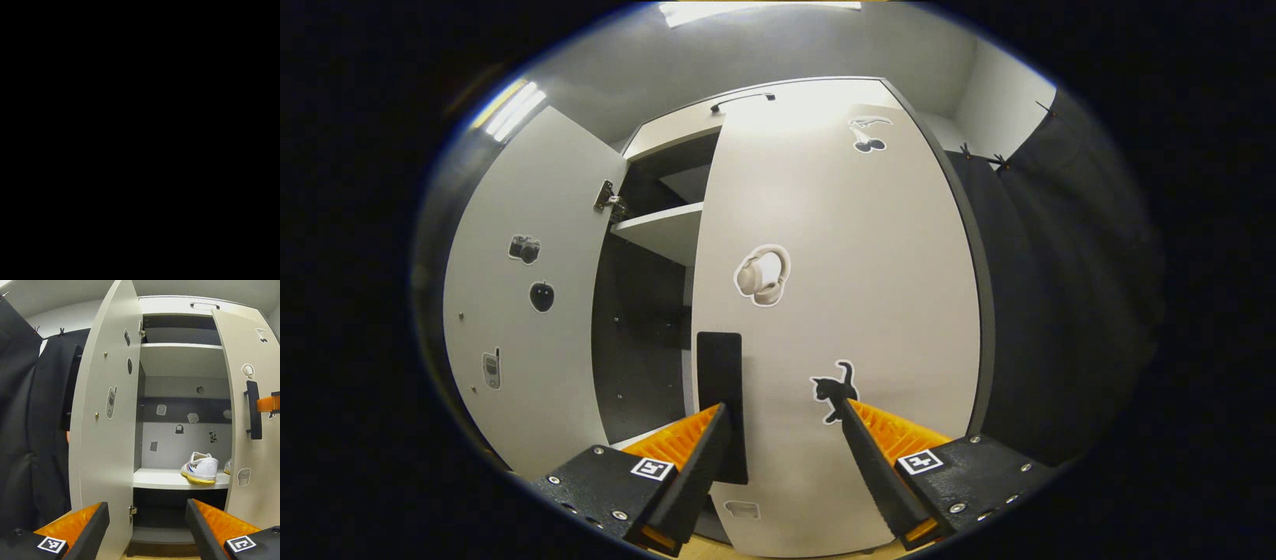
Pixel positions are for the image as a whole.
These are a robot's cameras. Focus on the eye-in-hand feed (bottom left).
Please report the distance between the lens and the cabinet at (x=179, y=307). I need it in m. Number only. 0.477
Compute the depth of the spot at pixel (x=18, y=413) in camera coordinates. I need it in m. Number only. 0.821
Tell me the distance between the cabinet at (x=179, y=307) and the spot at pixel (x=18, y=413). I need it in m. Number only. 1.050
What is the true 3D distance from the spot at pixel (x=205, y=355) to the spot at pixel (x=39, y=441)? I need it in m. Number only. 1.036
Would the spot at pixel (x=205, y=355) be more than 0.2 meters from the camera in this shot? Yes
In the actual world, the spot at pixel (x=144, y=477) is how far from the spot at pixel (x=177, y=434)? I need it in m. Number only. 0.286
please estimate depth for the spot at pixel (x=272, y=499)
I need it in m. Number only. 0.294
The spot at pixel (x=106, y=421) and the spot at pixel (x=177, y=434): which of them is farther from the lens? spot at pixel (x=177, y=434)
